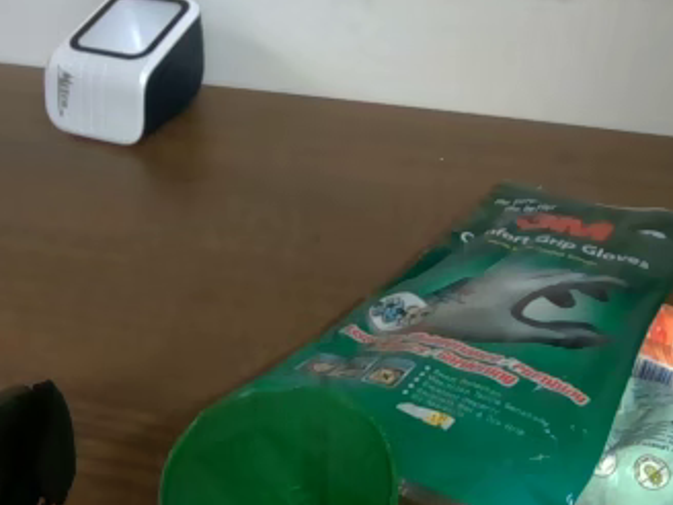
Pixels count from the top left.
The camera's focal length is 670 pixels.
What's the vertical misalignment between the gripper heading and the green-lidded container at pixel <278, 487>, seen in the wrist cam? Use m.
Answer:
0.082 down
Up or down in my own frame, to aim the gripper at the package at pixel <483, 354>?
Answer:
down
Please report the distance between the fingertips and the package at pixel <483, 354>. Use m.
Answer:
0.195
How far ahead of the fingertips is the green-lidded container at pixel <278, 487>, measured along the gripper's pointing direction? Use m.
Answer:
0.061
